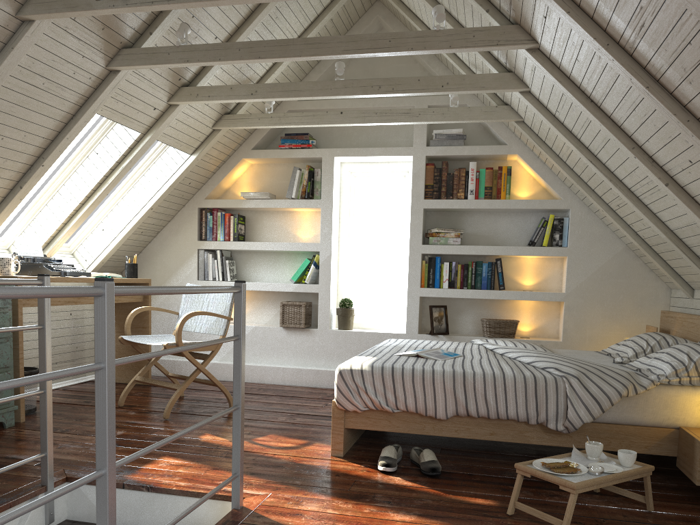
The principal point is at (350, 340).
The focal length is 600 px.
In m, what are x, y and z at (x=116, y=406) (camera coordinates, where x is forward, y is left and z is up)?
(3.80, 1.47, -0.42)

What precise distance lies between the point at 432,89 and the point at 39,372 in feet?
7.95

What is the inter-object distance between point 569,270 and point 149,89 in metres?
2.99

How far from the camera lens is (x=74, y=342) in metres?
4.53

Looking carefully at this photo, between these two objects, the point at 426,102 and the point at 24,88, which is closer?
the point at 24,88

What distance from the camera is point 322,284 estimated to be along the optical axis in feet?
15.4

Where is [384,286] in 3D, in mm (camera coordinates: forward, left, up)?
(4949, -284, 444)

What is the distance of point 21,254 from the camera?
3694 mm

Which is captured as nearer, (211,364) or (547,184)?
(547,184)

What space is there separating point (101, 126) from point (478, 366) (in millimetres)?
2731

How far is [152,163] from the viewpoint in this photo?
4.39 m

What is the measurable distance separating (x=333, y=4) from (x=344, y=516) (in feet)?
11.2

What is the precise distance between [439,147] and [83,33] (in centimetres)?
249

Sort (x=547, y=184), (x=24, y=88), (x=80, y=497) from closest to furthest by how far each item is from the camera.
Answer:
(x=80, y=497), (x=24, y=88), (x=547, y=184)

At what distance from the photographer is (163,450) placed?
2887 mm

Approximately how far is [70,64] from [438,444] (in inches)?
103

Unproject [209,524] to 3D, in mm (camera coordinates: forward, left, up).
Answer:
(2352, 550, -720)

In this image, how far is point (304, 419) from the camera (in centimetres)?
361

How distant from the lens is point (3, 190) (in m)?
3.25

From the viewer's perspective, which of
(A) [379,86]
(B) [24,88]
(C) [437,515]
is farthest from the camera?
(A) [379,86]

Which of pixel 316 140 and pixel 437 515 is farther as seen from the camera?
pixel 316 140

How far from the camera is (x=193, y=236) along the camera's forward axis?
193 inches

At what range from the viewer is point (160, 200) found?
446cm
